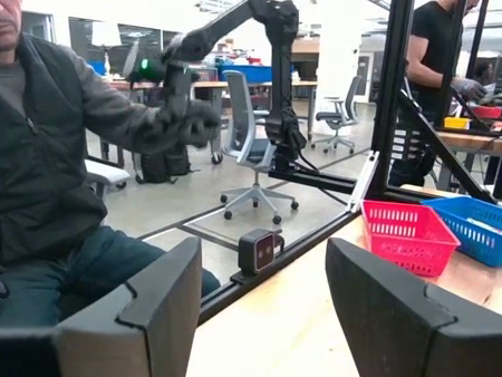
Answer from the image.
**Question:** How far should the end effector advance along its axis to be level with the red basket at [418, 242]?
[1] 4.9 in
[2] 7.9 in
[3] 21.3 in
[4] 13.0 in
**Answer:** 4

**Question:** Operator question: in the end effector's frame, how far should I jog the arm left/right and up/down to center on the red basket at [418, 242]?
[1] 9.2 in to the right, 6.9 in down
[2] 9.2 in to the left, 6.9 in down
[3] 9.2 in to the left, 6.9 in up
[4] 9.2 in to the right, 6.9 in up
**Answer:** 1

